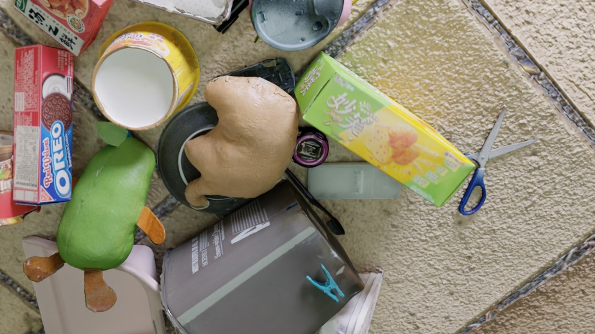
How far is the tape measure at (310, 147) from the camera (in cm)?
78.0
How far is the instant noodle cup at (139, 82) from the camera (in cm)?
71.6
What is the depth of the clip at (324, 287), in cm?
68.7
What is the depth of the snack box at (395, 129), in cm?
70.5
